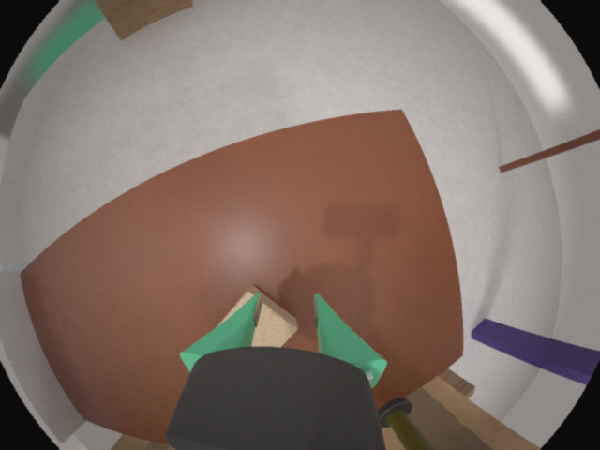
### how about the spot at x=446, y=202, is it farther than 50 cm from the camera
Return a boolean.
true

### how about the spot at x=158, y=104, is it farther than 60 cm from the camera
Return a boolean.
true

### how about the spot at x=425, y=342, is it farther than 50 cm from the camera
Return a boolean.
false

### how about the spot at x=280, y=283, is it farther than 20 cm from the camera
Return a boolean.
true

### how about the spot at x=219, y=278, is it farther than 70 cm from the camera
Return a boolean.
false

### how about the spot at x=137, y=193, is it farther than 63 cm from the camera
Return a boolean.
false

